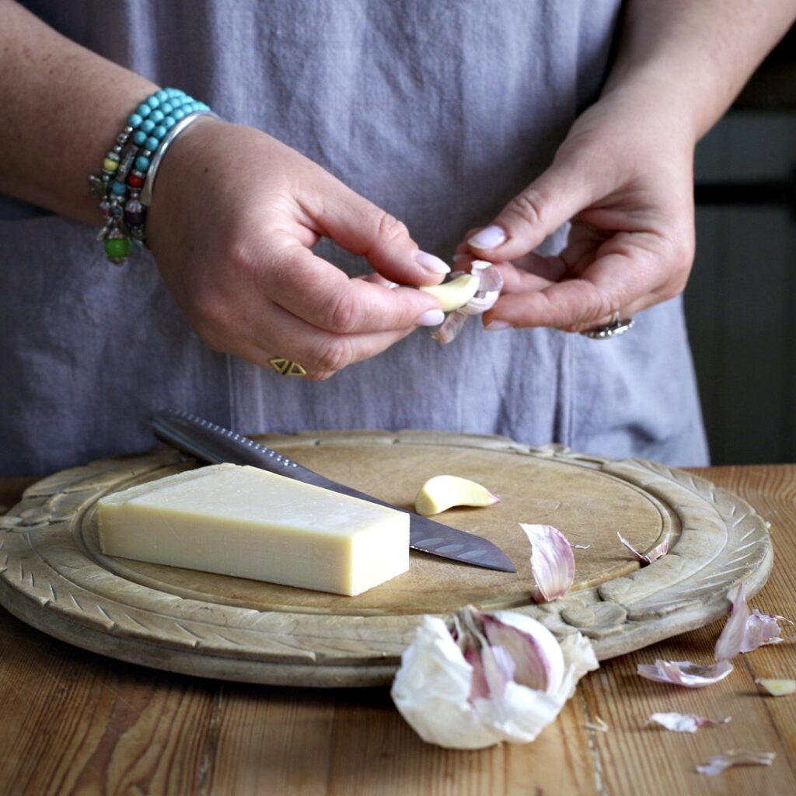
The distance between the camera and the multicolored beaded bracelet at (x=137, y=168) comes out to 61.0 centimeters.
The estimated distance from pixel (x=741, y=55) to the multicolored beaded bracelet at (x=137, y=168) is 28.7 centimeters.
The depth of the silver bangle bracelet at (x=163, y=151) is 60.7 centimeters.
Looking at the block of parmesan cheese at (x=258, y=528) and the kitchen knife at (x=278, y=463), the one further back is the kitchen knife.
